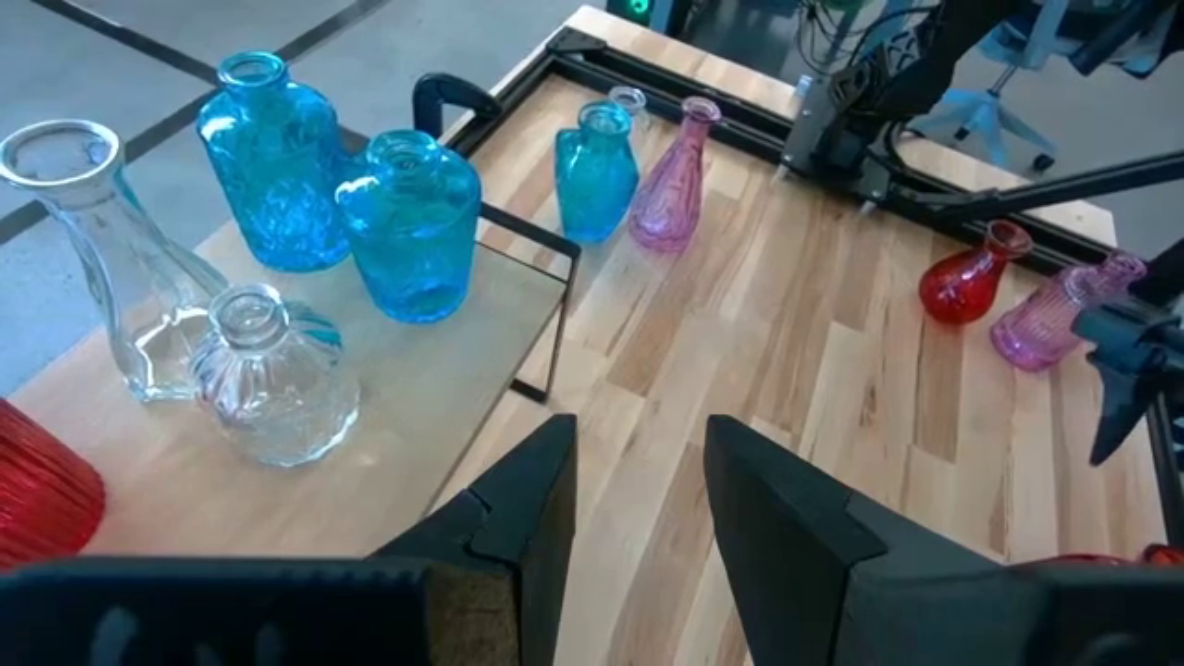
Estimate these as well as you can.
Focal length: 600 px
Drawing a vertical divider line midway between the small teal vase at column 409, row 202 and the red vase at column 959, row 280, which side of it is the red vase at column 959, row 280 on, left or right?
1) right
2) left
1
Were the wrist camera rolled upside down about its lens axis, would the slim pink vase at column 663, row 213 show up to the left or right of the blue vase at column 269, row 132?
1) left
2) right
1
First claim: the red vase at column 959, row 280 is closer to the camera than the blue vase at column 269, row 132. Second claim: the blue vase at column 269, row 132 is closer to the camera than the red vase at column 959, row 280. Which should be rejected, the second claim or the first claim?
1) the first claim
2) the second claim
1
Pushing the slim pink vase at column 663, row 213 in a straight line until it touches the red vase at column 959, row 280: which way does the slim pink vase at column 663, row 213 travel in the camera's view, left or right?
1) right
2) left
1
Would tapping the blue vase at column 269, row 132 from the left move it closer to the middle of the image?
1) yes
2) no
1
